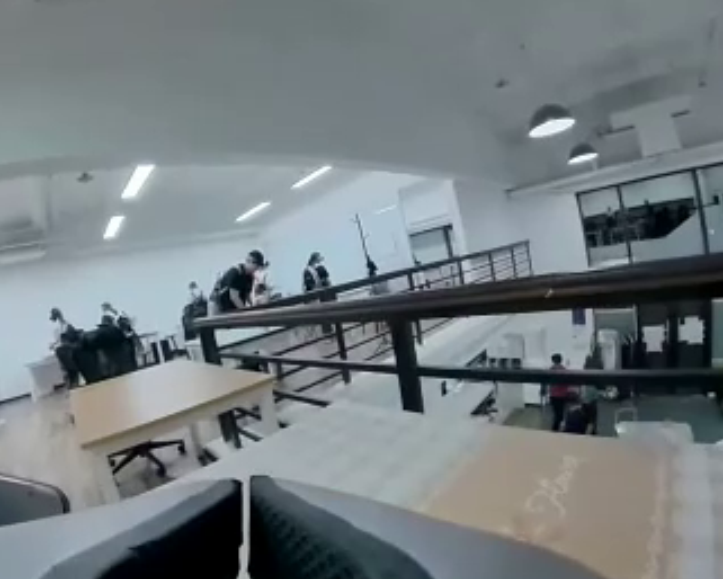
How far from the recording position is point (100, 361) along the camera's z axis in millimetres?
2213

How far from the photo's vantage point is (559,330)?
19.014 ft

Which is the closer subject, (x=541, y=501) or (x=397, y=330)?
(x=541, y=501)

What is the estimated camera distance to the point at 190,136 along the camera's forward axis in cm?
198.6

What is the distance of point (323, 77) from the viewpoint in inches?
110.00

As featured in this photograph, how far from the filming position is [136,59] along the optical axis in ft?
5.479

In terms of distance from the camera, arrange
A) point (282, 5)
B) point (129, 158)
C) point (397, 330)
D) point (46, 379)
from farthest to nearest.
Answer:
1. point (46, 379)
2. point (282, 5)
3. point (129, 158)
4. point (397, 330)

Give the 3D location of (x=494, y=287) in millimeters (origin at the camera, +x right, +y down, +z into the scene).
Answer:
(325, -7, 864)

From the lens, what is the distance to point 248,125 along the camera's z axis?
2323 mm

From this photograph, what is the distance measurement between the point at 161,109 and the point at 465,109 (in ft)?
12.676

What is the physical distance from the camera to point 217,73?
6.905ft

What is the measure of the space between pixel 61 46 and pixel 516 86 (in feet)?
15.958

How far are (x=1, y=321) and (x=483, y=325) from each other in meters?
7.089

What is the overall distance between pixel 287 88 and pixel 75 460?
363.4cm

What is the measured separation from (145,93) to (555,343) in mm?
6432

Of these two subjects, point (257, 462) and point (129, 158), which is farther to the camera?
point (129, 158)

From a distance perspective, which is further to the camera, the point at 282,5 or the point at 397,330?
the point at 282,5

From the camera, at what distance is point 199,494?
8.1cm

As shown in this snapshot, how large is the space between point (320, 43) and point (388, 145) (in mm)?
1240

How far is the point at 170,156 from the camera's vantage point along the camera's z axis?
75.76 inches

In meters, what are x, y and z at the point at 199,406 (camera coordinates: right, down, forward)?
(-0.565, 0.429, 1.088)

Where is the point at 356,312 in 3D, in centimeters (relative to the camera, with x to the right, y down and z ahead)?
(-1.3, 7.4, 114.2)

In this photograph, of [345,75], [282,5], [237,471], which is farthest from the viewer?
[345,75]
